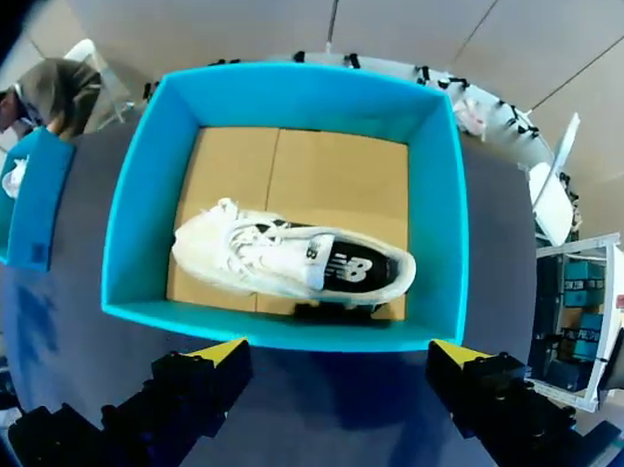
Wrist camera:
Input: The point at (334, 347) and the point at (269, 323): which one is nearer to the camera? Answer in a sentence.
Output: The point at (334, 347) is closest.
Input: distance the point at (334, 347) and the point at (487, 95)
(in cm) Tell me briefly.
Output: Somewhere around 224.5 cm.
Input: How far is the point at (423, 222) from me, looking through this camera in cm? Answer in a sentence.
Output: It's 30.1 cm away.
